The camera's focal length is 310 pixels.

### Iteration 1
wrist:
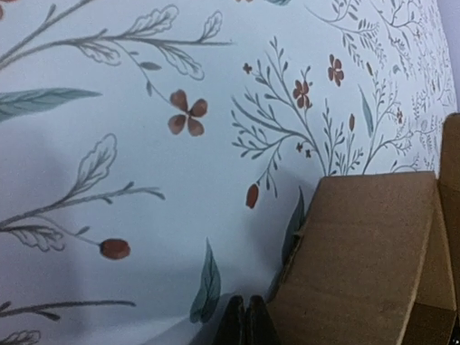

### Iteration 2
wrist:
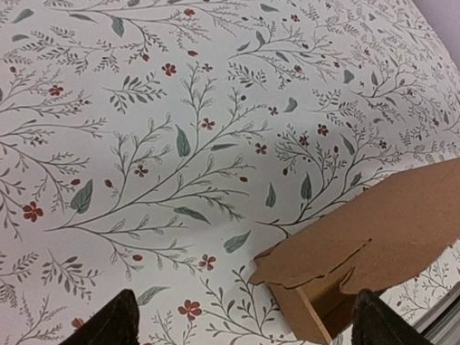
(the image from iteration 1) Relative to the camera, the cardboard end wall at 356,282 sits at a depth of 85 millimetres.
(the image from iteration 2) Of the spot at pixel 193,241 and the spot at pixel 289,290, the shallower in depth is the spot at pixel 289,290.
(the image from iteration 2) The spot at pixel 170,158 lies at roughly 296 millimetres from the camera.
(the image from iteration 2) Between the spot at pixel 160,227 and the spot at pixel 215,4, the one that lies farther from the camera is the spot at pixel 215,4.
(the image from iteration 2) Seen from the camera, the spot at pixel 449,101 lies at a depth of 518 millimetres.
